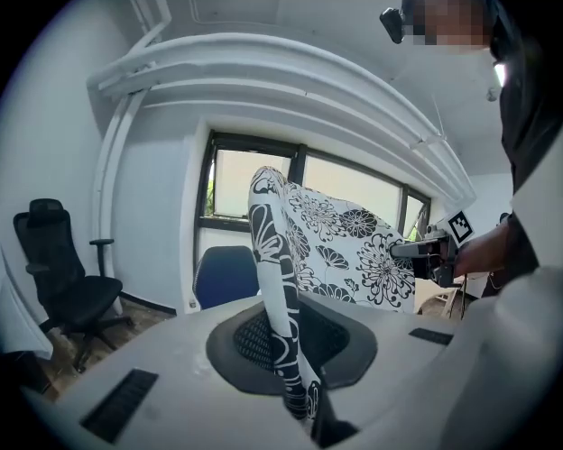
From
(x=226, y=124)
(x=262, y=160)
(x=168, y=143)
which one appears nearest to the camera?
(x=168, y=143)

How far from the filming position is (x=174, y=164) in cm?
74.9

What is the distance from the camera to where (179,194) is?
0.788 metres

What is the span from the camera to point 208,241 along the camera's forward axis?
1.203m

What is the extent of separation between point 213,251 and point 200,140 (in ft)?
2.828

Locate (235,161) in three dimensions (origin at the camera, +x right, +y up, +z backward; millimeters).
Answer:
(-463, 630, -1250)

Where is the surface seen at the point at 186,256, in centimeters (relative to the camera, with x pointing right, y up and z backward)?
(-76.8, -25.4, -95.8)

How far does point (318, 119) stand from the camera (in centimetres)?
90.8

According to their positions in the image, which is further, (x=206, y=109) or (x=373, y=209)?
(x=373, y=209)

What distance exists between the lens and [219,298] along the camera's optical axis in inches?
24.63

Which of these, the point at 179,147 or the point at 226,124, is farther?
the point at 226,124

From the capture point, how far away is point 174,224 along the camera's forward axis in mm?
810

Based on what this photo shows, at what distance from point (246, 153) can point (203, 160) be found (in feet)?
1.401

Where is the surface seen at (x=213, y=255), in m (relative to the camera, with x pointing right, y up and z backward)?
(-0.334, -0.151, -0.621)

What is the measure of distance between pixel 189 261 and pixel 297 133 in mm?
1459

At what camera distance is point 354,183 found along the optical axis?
135.3 cm

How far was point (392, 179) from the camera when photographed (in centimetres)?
146.1

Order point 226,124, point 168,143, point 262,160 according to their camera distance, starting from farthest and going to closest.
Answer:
1. point 262,160
2. point 226,124
3. point 168,143

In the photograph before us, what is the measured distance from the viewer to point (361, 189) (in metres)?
1.384

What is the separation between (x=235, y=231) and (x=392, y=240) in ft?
3.907

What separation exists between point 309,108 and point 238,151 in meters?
0.734

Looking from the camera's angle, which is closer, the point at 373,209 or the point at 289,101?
the point at 289,101

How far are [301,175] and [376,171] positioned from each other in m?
1.010
